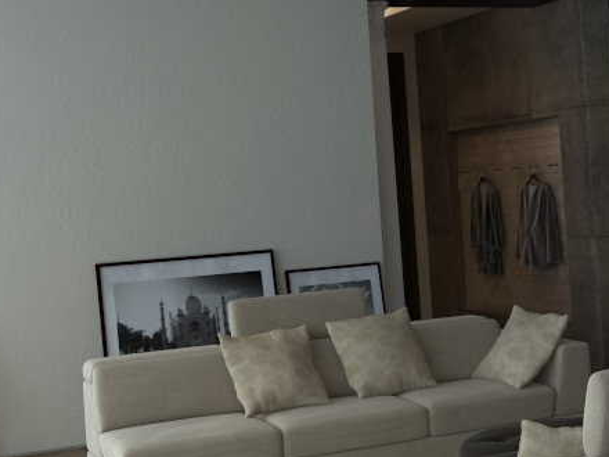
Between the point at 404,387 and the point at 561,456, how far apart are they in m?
3.10

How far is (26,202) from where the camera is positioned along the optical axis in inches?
307

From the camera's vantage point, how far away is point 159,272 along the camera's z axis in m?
8.07

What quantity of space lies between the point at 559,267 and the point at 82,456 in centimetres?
427

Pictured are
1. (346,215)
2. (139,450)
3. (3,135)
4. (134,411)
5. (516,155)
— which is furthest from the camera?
(516,155)

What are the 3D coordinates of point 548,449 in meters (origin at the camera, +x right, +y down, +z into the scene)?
(0.72, 0.65, 3.61)

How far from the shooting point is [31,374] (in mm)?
7827

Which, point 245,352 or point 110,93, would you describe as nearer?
point 245,352

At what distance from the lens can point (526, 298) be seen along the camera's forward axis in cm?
1051

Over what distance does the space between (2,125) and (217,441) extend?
2.84 metres

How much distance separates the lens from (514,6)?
9.69 meters

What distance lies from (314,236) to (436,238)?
11.7ft

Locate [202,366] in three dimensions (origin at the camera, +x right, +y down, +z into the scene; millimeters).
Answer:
(-527, 717, 6557)

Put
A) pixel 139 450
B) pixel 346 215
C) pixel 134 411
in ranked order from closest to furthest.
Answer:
pixel 139 450 < pixel 134 411 < pixel 346 215

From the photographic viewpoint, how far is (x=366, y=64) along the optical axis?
860 cm

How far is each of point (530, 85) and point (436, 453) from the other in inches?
176

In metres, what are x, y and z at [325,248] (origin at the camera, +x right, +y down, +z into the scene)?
(0.15, 0.14, 8.50)

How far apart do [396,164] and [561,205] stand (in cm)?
247

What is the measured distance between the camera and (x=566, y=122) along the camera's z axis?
9.51 meters

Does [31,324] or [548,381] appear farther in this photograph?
[31,324]

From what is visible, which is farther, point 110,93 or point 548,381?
point 110,93

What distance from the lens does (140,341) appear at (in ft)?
26.1

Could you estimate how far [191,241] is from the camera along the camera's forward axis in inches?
322
